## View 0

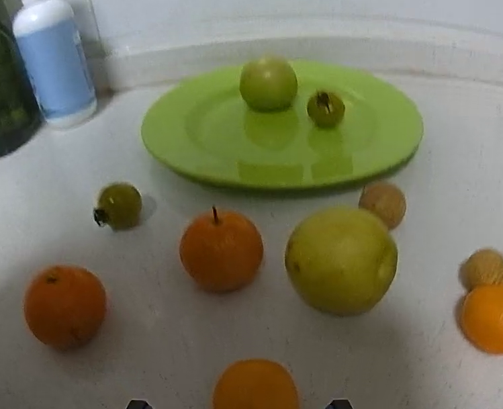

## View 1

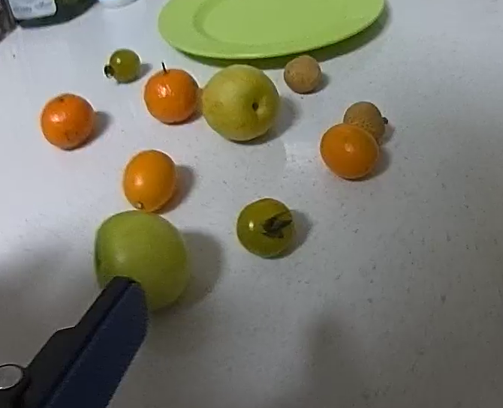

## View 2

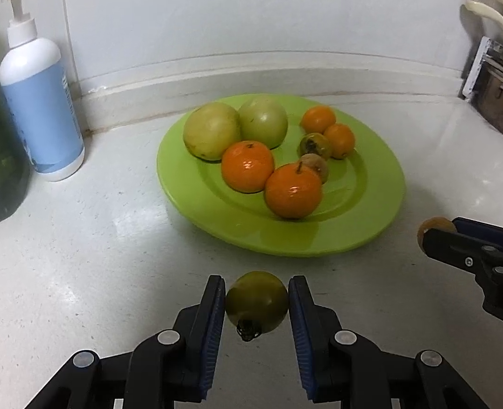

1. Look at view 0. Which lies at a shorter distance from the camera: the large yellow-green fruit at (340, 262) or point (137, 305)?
the large yellow-green fruit at (340, 262)
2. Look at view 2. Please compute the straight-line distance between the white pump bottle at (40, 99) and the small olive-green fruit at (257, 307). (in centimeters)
22.6 cm
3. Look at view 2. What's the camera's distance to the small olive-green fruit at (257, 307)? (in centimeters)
11.0 cm
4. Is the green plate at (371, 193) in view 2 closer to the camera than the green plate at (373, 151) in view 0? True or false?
true
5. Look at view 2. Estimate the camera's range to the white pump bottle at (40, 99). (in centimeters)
17.6 cm
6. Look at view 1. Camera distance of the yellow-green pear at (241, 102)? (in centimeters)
28.1 cm
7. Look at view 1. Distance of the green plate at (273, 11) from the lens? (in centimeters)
43.9 cm
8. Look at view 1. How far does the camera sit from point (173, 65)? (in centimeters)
40.0 cm
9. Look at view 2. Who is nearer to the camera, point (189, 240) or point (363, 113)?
point (189, 240)
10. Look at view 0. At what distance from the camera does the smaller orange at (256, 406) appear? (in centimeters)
13.2 cm
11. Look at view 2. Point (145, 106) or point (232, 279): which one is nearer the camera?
point (232, 279)
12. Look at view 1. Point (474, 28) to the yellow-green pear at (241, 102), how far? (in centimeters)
26.1 cm
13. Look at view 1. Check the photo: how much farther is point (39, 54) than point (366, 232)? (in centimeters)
22.2 cm
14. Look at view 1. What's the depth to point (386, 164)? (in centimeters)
27.9 cm
